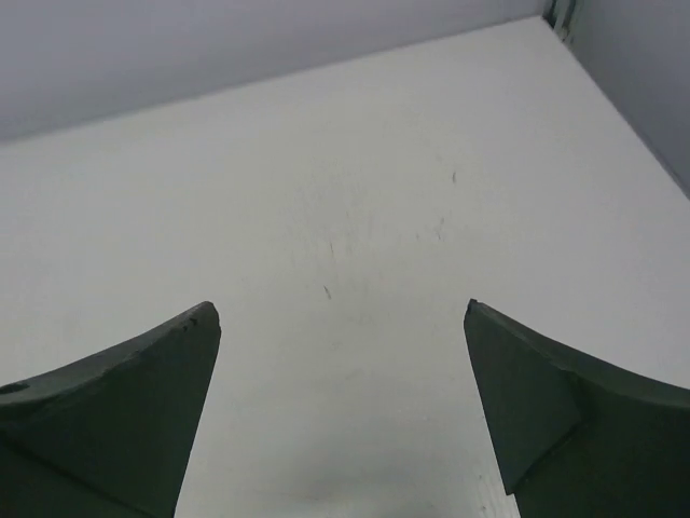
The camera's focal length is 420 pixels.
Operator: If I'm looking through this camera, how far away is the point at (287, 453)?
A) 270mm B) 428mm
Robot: A) 270mm
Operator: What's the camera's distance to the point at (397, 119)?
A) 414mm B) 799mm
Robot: A) 414mm
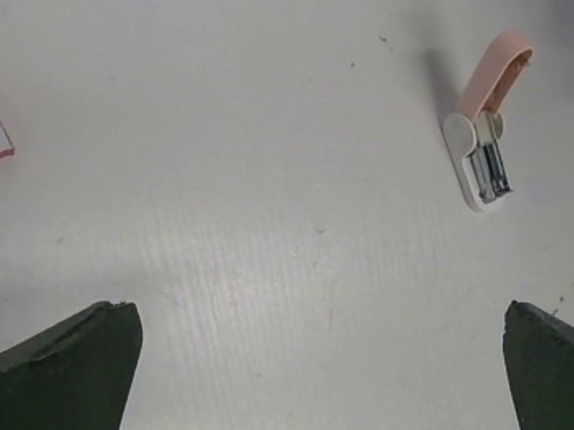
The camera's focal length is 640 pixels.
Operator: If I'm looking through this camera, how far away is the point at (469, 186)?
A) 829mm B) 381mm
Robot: B) 381mm
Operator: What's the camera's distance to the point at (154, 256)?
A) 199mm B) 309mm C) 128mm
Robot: B) 309mm
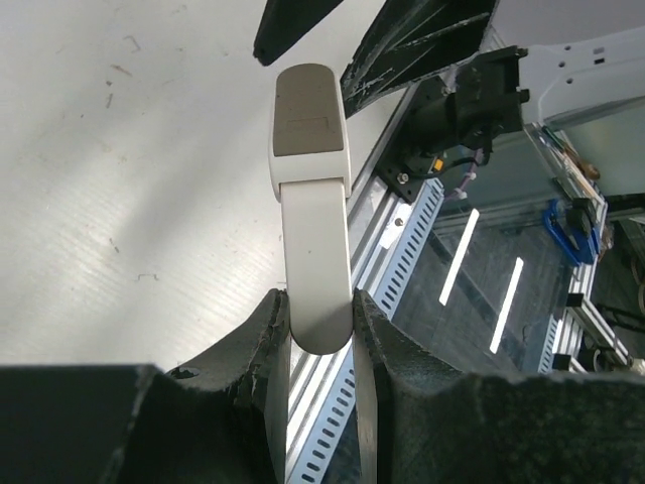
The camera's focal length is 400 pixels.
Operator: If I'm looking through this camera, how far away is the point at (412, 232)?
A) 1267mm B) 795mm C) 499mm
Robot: C) 499mm
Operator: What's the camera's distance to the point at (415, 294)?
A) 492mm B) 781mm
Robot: A) 492mm
